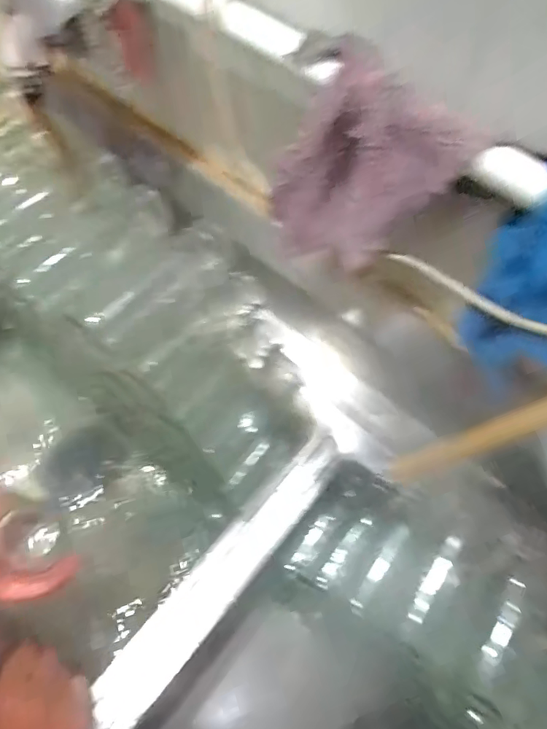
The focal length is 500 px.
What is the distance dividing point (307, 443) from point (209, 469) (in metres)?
0.136

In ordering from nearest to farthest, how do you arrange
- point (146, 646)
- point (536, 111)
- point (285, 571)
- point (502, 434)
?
1. point (536, 111)
2. point (502, 434)
3. point (146, 646)
4. point (285, 571)

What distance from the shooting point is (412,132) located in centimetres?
32.1

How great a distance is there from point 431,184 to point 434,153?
2.1 cm

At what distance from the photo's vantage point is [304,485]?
560mm

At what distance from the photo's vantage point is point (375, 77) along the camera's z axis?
1.078ft

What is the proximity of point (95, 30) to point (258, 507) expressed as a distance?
496mm

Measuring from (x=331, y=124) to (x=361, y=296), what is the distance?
20.8 cm

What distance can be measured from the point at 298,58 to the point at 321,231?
0.125m

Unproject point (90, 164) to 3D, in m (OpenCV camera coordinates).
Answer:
(-0.161, -0.176, 0.438)

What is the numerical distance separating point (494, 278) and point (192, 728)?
624mm

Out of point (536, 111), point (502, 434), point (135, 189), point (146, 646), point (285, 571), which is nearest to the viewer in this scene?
point (536, 111)

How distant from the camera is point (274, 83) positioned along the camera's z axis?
403 mm

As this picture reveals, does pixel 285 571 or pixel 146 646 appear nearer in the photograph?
pixel 146 646

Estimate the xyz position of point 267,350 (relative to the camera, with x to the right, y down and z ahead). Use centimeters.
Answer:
(-0.7, -1.6, 54.8)

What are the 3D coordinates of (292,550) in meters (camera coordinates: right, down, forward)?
(0.020, 0.200, 0.533)

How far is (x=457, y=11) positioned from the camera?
1.155ft

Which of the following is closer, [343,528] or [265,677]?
[343,528]

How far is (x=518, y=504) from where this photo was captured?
525 millimetres

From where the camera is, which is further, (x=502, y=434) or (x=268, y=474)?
(x=268, y=474)

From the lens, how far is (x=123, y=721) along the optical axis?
0.455m

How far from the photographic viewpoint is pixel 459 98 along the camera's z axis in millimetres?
301

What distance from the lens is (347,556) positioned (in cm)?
49.0
